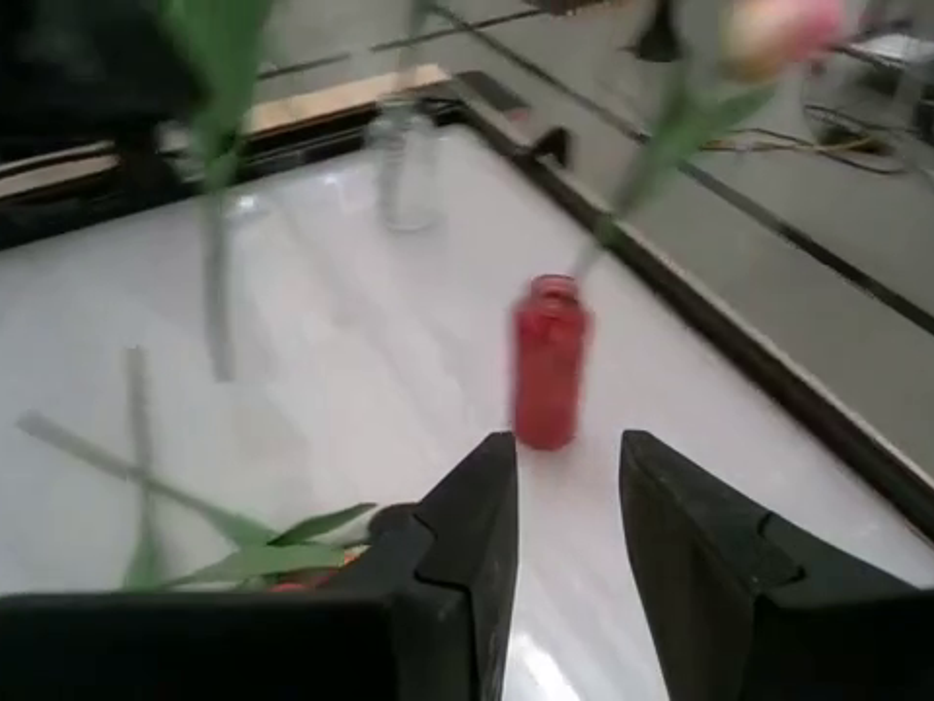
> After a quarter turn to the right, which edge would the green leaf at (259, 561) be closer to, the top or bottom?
top
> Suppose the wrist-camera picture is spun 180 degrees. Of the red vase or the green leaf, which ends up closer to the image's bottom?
the red vase
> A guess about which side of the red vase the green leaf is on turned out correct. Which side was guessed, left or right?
left
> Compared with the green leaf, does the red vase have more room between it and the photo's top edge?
no
